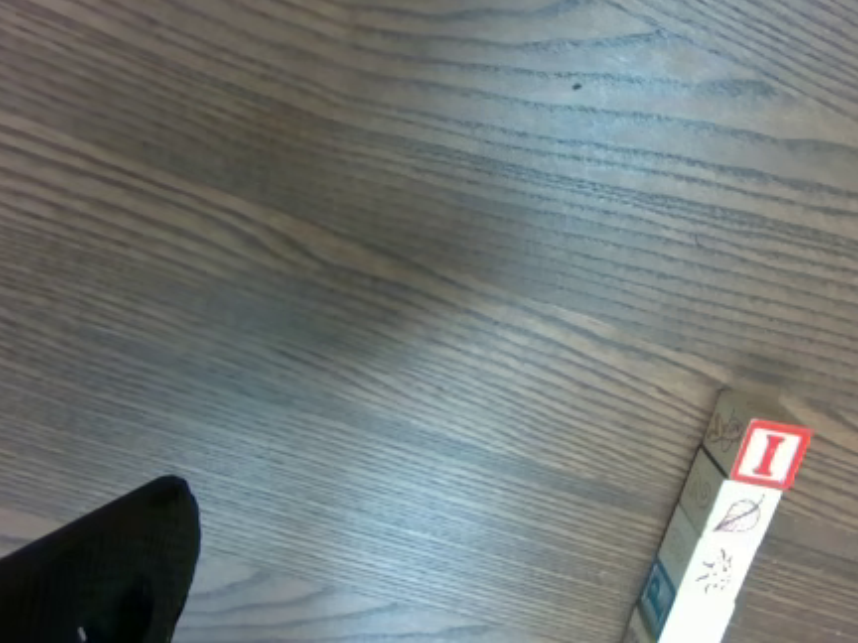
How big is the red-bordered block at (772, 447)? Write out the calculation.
Real span ≈ 2.9 cm
Opposite edges: (763, 485), (779, 423)
Span in pixels = sqrt((779 - 763)^2 + (485 - 423)^2) = 64 px
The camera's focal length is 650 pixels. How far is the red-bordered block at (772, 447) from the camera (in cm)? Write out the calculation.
Distance from the camera = focal length * real span / span in pixels = 650 * 2.9 / 64 = 29.5 cm
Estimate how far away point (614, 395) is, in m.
0.29
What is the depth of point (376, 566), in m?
0.30
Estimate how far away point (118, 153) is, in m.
0.24
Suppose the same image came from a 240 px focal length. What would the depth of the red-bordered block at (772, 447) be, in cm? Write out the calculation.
Distance from the camera = focal length * real span / span in pixels = 240 * 2.9 / 64 = 10.9 cm
